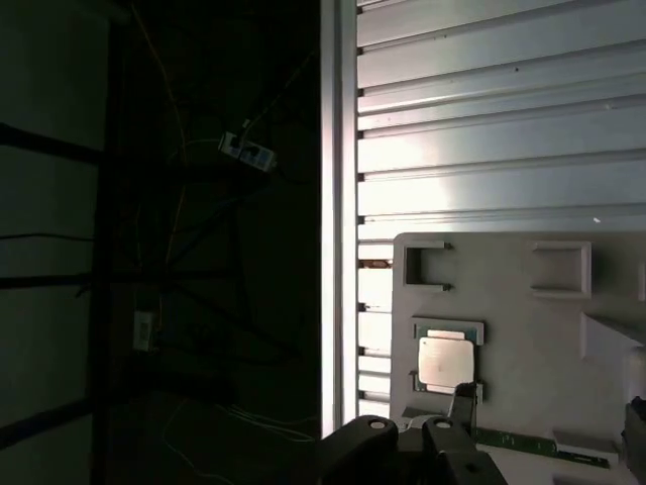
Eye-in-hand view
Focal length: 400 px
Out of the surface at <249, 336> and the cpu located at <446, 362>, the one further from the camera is the surface at <249, 336>.
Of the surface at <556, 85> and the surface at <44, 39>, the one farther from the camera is the surface at <44, 39>.
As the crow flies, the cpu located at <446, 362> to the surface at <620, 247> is 14.3 cm.
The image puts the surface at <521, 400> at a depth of 29.0 cm.
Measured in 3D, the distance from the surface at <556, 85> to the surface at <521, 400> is 22.9 cm.
